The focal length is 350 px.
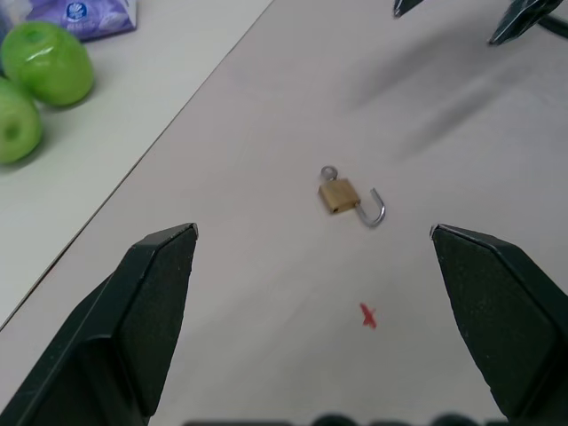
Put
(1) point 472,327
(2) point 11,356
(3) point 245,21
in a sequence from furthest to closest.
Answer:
(3) point 245,21 → (2) point 11,356 → (1) point 472,327

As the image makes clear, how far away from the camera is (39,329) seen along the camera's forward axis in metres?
0.198

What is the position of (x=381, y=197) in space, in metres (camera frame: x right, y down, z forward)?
(0.064, -0.011, 0.231)

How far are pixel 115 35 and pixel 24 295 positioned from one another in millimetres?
315

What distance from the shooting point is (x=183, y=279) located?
0.300 feet

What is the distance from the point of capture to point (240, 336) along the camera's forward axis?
0.592ft

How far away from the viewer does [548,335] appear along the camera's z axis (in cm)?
6.1

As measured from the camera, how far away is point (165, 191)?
0.252 meters

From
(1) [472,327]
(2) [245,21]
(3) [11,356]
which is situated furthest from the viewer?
(2) [245,21]

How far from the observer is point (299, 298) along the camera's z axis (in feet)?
0.634

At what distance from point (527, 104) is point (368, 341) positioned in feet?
0.752

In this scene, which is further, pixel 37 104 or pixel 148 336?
pixel 37 104

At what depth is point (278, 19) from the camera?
1.292 ft

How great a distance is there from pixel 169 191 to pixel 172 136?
0.198 feet

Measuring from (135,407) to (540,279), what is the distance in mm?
83

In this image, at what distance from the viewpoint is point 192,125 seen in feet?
0.961

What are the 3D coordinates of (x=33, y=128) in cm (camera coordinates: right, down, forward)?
(-19.2, -6.6, 26.5)

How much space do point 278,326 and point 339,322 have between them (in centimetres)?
3.2

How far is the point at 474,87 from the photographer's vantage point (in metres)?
0.285

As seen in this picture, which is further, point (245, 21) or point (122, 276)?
point (245, 21)

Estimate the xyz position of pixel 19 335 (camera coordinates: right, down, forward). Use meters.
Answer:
(-0.152, 0.070, 0.198)

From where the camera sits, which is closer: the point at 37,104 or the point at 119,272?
the point at 119,272

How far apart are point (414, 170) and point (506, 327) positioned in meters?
0.184
